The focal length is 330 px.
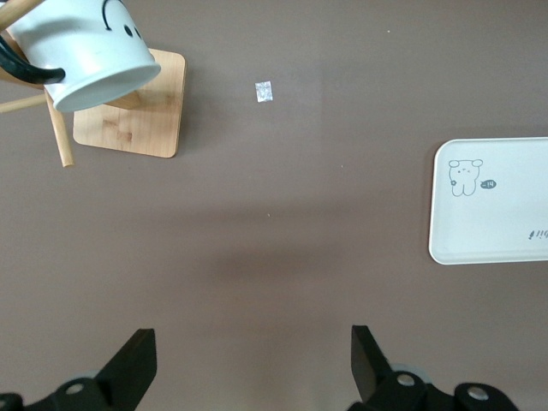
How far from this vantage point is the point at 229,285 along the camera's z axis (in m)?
0.589

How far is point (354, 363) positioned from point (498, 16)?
61.3 centimetres

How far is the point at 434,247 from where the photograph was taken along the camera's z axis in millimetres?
587

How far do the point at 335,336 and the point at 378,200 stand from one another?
26.6 cm

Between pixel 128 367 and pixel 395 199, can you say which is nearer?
pixel 128 367

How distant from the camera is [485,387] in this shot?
9.6cm

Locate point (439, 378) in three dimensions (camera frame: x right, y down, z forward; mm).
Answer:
(320, 334, 647)

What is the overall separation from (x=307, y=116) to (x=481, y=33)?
0.304 meters

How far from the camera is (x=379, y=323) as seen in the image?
61.6 centimetres

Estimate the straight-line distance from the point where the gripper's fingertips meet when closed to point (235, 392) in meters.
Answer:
0.556

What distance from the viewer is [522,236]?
0.592 m

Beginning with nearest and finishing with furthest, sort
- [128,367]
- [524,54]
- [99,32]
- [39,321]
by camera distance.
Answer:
[128,367] → [99,32] → [524,54] → [39,321]

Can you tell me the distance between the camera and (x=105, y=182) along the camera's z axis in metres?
0.544

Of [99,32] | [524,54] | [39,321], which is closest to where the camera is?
[99,32]

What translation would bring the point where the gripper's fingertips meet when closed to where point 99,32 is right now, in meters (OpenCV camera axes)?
(-0.123, -0.195, 0.083)

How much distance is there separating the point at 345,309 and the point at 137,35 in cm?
52.7

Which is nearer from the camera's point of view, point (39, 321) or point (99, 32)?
point (99, 32)

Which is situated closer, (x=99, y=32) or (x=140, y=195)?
(x=99, y=32)

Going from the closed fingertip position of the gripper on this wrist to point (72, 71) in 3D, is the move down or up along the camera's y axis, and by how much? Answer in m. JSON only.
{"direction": "up", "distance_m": 0.165}

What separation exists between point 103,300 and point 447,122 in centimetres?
66.7

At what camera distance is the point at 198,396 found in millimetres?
632

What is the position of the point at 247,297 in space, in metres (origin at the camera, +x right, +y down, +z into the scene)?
(-0.053, 0.158, 0.595)

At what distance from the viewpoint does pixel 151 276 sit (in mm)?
579

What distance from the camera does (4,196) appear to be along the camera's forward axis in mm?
542

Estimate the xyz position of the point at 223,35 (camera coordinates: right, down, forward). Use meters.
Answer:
(-0.083, -0.268, 0.508)

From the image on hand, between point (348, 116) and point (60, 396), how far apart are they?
0.519 metres

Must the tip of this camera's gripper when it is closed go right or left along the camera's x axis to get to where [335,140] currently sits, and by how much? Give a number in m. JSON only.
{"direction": "right", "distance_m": 0.107}
